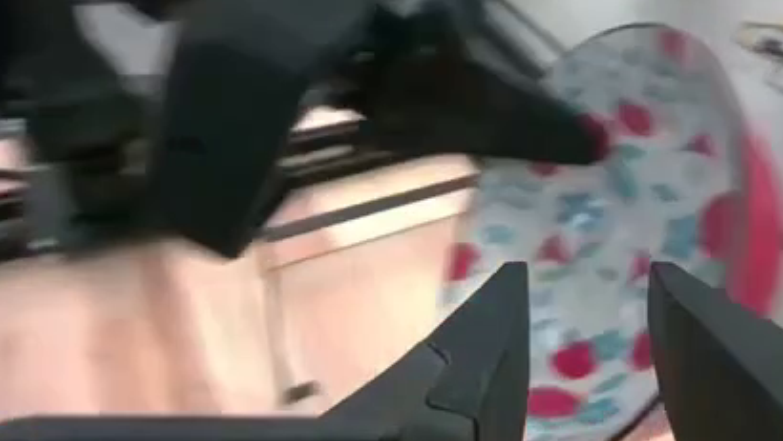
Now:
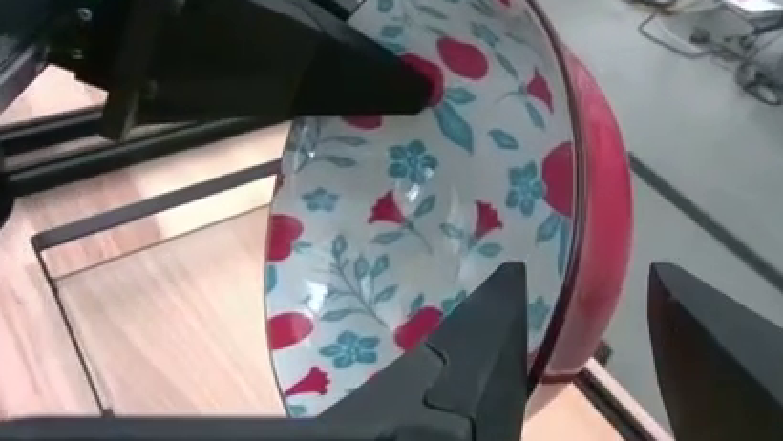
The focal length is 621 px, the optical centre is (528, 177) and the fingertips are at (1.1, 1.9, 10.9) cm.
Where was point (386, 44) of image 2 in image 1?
[571, 103]
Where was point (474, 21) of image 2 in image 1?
[649, 83]
